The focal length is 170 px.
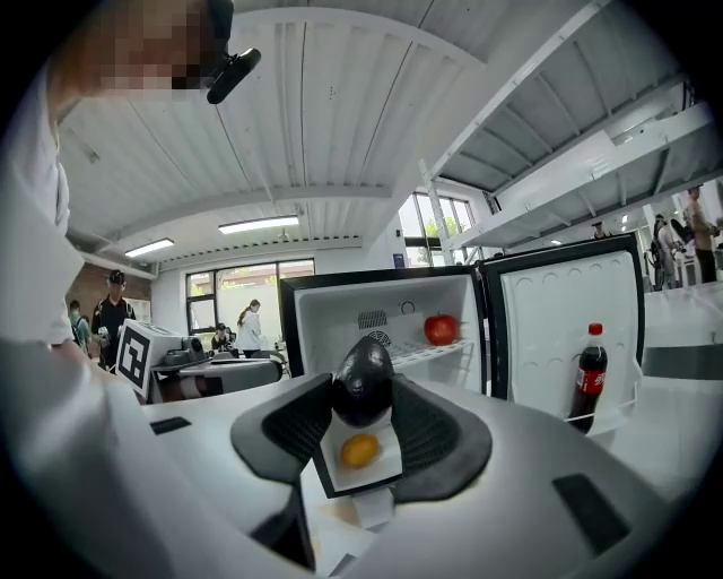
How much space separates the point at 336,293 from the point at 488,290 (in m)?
0.311

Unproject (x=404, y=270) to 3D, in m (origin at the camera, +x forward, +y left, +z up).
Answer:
(0.314, -0.080, 0.034)

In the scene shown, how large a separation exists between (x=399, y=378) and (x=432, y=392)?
26 mm

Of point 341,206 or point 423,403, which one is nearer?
point 423,403

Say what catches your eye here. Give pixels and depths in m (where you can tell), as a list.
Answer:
- cola bottle (588, 379)
- door rack (620, 415)
- wire shelf (425, 352)
- red apple (441, 329): 0.356 m

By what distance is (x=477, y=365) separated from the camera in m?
0.333

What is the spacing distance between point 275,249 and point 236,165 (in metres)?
2.291

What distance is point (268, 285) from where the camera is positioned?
3.699 m

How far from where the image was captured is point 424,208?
4612mm

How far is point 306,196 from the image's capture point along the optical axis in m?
2.018

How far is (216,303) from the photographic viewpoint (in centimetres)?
337.0

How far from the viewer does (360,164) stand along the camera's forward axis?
1794mm

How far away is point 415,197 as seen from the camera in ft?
15.081

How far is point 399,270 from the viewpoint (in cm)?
31.1

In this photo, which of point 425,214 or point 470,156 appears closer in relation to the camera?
point 470,156

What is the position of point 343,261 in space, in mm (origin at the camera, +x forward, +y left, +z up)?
(3873, 419, 620)

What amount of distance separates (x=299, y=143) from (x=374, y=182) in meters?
1.133

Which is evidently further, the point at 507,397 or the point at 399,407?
the point at 507,397
